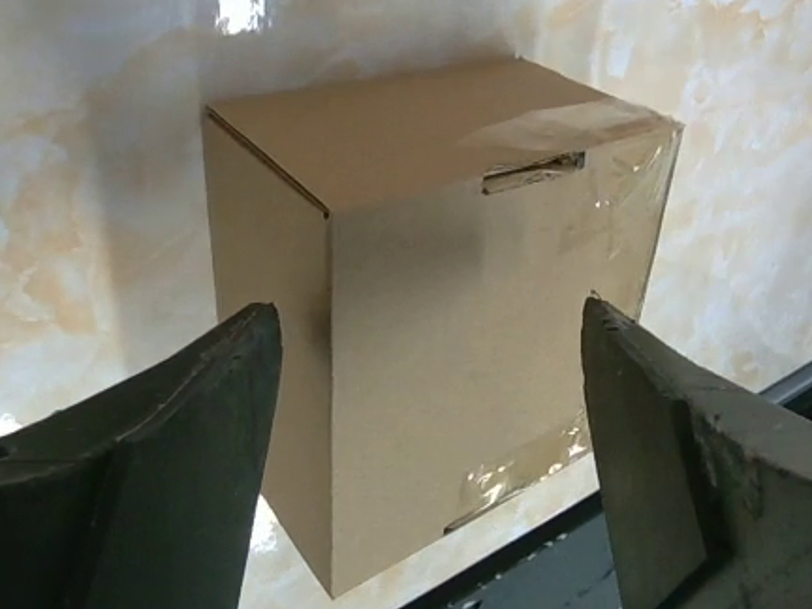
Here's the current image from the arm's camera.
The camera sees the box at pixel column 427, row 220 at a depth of 14cm.
